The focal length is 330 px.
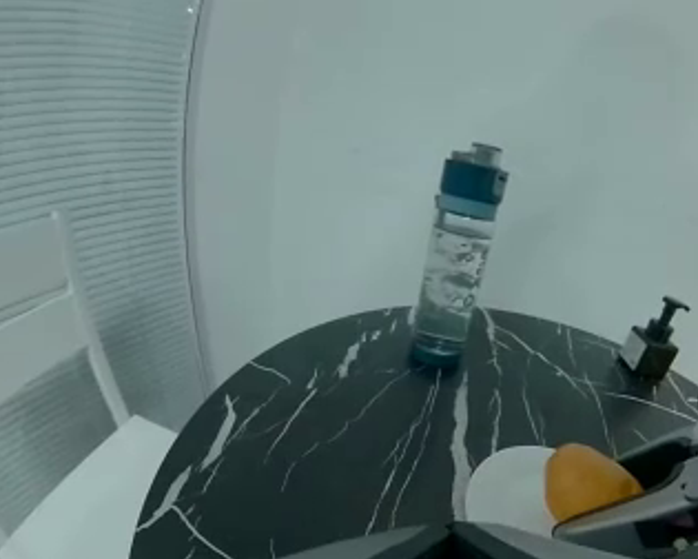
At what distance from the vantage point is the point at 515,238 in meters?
0.68

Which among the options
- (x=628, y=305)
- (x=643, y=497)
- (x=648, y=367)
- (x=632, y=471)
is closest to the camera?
(x=643, y=497)

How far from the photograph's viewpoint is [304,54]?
93.6 cm

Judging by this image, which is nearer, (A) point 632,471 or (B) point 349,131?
(A) point 632,471

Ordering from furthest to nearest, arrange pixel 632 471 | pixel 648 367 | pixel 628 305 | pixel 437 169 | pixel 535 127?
1. pixel 437 169
2. pixel 535 127
3. pixel 628 305
4. pixel 648 367
5. pixel 632 471

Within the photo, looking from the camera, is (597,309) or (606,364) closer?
(606,364)

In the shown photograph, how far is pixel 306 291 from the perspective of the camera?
1077 mm

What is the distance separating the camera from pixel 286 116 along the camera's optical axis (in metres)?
1.00

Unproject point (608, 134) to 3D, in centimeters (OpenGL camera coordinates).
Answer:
(48.2, 31.9, -52.5)

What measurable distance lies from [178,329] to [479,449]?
1027 mm

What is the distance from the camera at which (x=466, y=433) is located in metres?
0.29

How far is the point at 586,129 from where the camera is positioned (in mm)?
552

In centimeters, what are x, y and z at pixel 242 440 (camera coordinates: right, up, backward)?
(-10.0, -13.6, -28.1)

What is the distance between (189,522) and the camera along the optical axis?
0.661 feet

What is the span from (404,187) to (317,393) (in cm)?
61.0

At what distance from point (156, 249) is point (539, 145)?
3.239 feet

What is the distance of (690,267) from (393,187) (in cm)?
69.9

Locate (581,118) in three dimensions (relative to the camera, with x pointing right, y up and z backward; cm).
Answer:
(43.7, 35.2, -55.4)

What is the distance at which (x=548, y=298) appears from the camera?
0.65 m

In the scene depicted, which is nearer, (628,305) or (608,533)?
(608,533)

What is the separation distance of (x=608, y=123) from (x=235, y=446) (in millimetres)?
795

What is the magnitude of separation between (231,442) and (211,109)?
3.068 feet

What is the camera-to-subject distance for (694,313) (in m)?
0.45
